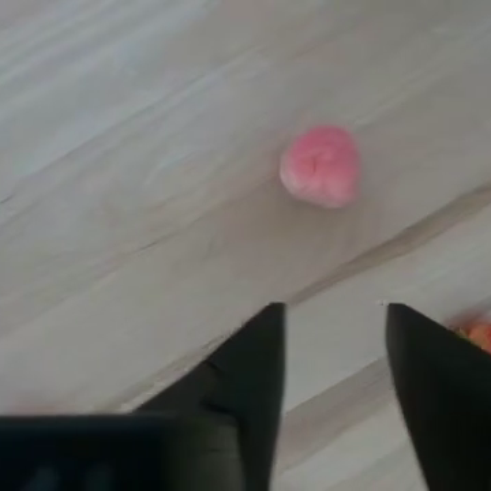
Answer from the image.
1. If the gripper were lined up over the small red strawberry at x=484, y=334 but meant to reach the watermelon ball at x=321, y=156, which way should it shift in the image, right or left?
Left.
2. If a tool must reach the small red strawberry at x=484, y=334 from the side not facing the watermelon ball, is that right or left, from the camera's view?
Right.
